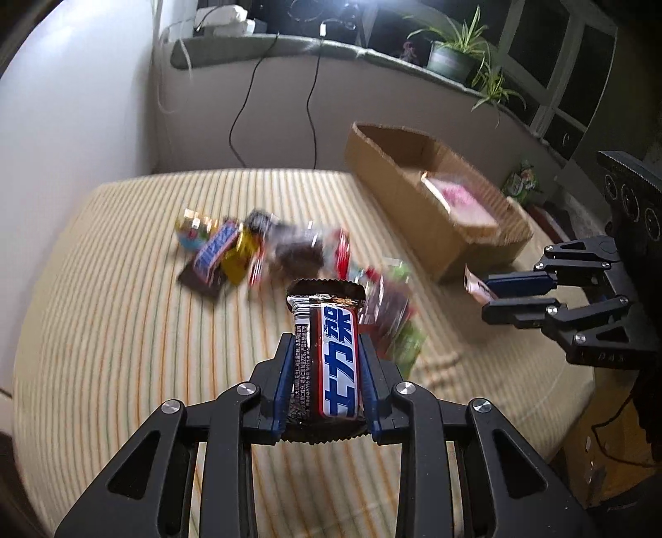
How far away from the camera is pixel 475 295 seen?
14.4cm

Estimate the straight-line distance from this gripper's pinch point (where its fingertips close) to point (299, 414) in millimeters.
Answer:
44

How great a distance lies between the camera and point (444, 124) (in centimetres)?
58.7

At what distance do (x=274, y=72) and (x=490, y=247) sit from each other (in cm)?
54.2

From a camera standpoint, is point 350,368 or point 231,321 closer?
point 350,368

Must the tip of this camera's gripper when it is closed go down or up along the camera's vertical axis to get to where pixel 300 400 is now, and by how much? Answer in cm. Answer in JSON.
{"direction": "down", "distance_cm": 1.8}

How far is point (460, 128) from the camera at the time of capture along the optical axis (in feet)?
1.969

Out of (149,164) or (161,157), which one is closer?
(149,164)

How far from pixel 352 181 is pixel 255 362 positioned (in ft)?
0.876

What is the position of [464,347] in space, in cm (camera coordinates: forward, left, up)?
(19.5, -12.2, -6.4)

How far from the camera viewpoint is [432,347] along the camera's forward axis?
19.1 cm

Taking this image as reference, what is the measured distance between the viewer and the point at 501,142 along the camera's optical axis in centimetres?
64.2

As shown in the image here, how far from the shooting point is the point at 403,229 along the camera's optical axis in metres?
0.270

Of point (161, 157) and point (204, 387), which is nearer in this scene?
point (204, 387)

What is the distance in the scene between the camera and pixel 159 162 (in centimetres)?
51.2

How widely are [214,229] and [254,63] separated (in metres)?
0.455

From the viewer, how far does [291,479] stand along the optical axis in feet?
0.367

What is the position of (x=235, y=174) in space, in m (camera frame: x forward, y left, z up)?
(0.287, 0.114, 0.125)

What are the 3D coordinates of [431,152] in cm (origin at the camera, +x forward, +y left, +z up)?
(38.8, -18.7, 21.8)

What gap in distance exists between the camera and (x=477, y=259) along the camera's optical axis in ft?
0.725

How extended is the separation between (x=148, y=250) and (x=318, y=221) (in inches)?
6.83

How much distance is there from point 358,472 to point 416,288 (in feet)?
0.551

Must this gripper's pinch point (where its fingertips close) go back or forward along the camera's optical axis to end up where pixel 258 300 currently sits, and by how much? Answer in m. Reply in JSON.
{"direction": "forward", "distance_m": 0.059}

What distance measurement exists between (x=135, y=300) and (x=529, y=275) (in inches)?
11.72

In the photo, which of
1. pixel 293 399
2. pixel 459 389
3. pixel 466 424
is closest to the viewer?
pixel 466 424

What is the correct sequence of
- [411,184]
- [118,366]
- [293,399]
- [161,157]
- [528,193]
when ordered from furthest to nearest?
[528,193], [161,157], [411,184], [118,366], [293,399]

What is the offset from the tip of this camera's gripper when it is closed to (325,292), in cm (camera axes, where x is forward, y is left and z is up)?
(0.0, 0.1, 2.5)
